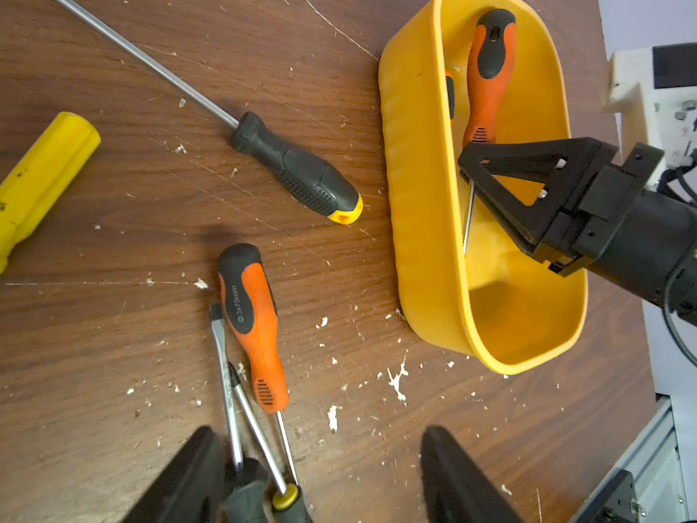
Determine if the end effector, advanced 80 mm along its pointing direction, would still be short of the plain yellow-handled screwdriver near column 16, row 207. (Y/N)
N
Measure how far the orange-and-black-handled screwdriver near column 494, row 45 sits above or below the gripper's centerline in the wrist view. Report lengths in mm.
up by 78 mm
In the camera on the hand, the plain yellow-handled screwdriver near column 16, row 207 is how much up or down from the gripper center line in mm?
up by 31 mm
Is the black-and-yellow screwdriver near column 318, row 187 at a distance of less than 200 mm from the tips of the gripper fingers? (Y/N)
Y
